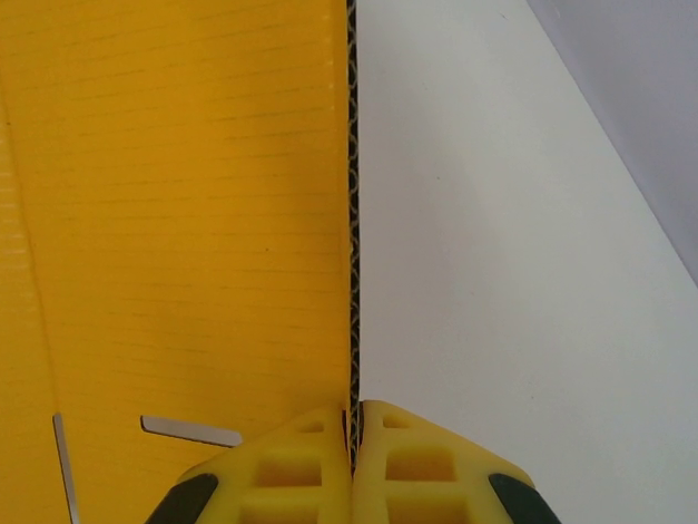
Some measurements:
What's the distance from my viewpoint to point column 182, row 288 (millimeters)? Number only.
111
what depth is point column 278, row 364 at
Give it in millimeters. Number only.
109
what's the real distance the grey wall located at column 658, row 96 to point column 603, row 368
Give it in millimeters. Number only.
241
